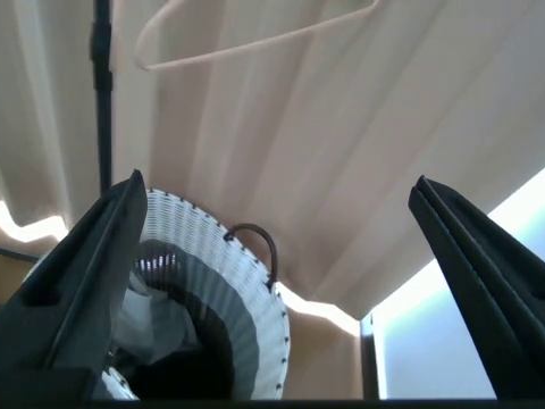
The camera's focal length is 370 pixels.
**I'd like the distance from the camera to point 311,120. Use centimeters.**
Around 76.1 centimeters.

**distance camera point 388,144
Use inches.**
About 31.5 inches.

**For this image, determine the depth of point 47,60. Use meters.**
Roughly 0.684 meters.

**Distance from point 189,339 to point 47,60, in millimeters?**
It's about 745 millimeters.

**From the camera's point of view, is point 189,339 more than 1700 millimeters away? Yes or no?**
no

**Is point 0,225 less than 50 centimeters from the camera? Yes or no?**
no

